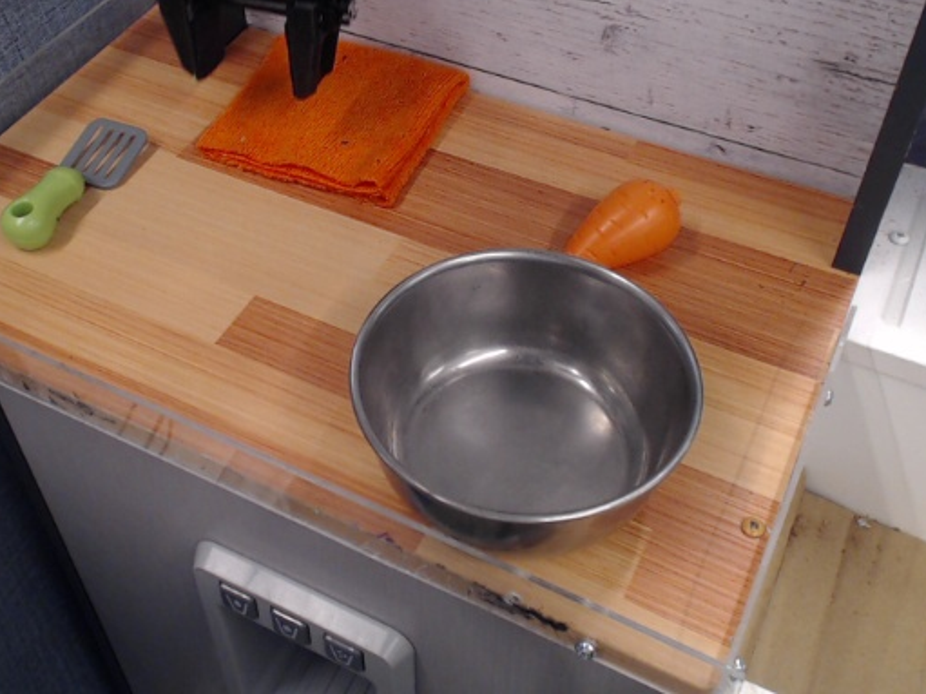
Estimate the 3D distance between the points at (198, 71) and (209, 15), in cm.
2.7
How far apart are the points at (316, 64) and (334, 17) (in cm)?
2.3
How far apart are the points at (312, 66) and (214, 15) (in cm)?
6.6
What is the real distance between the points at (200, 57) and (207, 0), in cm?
3.0
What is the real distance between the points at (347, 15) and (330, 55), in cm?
3.7
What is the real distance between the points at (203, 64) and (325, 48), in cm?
6.1
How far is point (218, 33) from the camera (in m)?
0.530
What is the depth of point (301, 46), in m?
0.483
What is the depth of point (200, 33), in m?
0.514
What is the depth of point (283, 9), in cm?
48.6
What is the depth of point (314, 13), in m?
0.470
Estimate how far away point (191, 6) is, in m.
0.501
